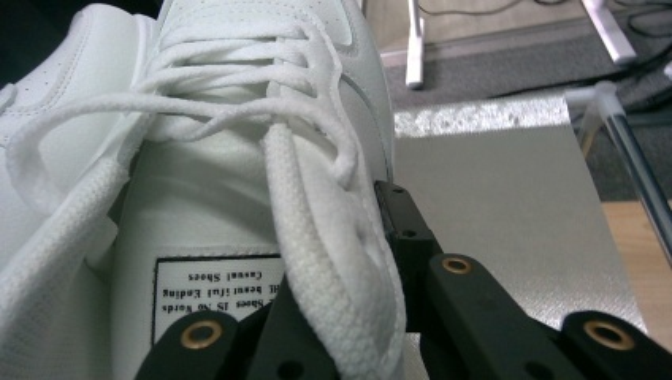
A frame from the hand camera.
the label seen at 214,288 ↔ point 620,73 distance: 1632 millimeters.
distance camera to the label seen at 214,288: 87 millimeters.
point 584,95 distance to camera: 224 millimeters.
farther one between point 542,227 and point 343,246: Point 542,227.
